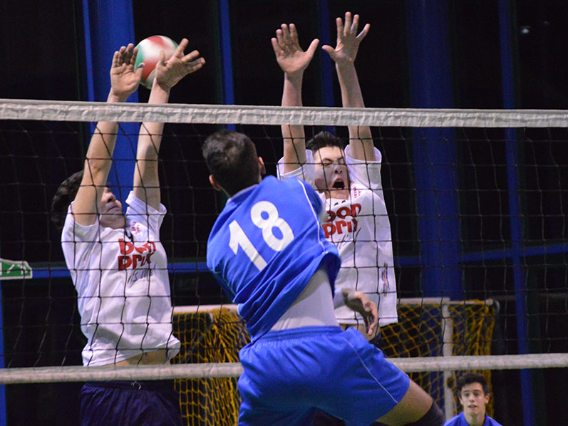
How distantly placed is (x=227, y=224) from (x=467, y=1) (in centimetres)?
984

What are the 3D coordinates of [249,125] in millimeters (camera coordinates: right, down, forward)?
(-328, -819, 16139)

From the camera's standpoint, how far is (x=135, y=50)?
28.6 feet

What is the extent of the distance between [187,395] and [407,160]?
3731 mm

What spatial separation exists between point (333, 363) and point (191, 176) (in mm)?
9191

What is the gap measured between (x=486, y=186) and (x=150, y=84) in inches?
244

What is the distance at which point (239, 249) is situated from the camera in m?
6.66

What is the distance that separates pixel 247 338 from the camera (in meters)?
13.0

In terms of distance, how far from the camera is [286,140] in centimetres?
909

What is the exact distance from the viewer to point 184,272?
14.5 meters

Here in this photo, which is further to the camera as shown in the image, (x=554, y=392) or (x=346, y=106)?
(x=554, y=392)

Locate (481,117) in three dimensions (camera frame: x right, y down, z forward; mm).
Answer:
(1028, -499, 8958)

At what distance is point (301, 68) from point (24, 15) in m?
5.84

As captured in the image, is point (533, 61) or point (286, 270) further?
point (533, 61)

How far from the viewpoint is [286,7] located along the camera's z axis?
16125mm

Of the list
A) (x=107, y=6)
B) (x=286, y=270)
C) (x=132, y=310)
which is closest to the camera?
(x=286, y=270)

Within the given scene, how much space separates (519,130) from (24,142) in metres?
4.27

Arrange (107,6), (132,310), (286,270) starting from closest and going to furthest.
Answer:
(286,270) < (132,310) < (107,6)

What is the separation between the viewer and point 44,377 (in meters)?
8.13

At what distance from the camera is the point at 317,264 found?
647cm

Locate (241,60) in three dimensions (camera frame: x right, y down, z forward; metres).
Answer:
(-0.39, -1.39, 15.76)

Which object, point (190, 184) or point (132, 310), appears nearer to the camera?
point (132, 310)

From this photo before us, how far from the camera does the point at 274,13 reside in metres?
16.0
